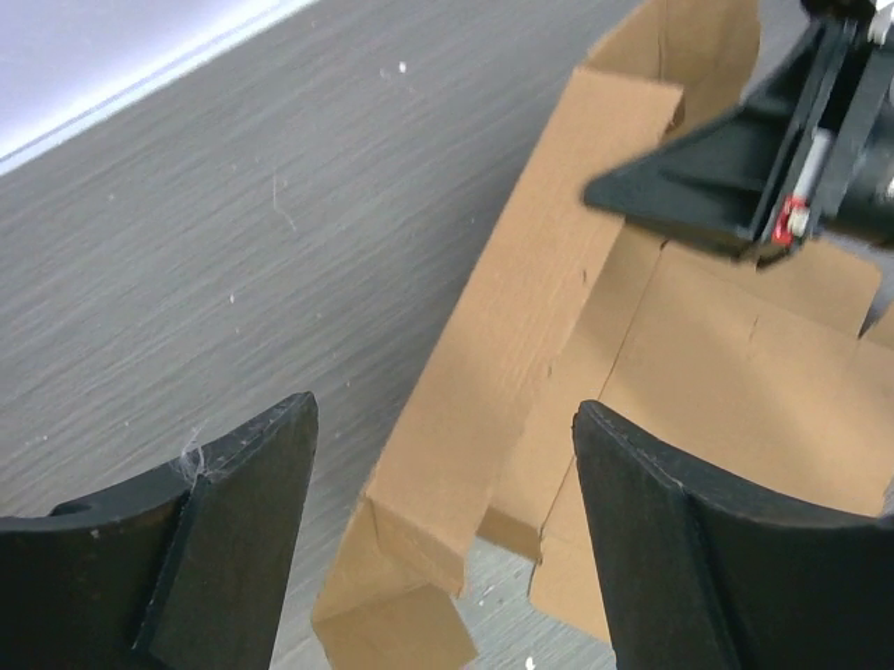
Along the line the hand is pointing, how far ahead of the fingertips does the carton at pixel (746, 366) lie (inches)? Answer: About 7.5 in along the axis.
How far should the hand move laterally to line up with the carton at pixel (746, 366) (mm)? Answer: That's 252 mm to the right.
